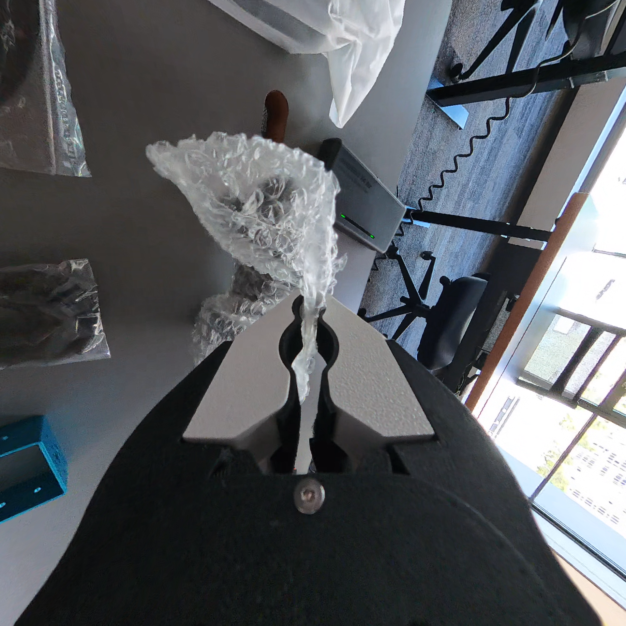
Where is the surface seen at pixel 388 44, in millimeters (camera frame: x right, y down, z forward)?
(49, -174, 170)

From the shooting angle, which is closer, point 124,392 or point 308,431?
point 124,392

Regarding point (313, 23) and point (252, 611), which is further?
point (313, 23)

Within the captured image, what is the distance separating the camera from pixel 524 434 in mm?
2691

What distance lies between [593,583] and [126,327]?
3.681 m

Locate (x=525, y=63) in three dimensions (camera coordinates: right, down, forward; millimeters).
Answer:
(1284, -1509, 1588)

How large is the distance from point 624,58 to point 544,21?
1231 millimetres

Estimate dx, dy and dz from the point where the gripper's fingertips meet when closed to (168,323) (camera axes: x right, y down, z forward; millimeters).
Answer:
(-113, 21, 54)

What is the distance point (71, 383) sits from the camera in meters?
0.183

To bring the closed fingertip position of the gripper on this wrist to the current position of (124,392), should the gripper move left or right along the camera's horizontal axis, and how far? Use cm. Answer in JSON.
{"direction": "left", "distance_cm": 14.8}

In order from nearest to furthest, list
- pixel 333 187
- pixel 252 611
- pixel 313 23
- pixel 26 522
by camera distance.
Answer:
pixel 252 611, pixel 333 187, pixel 313 23, pixel 26 522

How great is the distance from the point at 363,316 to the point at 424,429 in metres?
1.494

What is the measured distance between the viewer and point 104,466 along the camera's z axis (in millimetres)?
223

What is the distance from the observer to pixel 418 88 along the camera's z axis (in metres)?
0.266

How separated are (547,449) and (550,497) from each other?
1.535 feet

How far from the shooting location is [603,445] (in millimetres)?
2249

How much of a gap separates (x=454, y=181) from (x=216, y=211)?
6.254 ft

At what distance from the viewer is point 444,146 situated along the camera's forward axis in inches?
55.96

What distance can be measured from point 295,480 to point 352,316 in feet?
0.222

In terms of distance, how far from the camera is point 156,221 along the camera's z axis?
0.573ft

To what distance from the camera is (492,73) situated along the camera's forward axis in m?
1.413

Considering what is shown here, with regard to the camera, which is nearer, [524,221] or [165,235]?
[165,235]

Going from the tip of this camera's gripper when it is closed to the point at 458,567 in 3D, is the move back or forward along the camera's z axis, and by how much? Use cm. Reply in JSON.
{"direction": "back", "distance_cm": 11.1}

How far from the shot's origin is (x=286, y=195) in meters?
0.115

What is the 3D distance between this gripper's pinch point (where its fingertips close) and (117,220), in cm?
12.7

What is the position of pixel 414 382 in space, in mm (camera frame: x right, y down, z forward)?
(30, 21, 79)

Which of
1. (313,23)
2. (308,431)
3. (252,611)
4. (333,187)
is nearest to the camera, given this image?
(252,611)
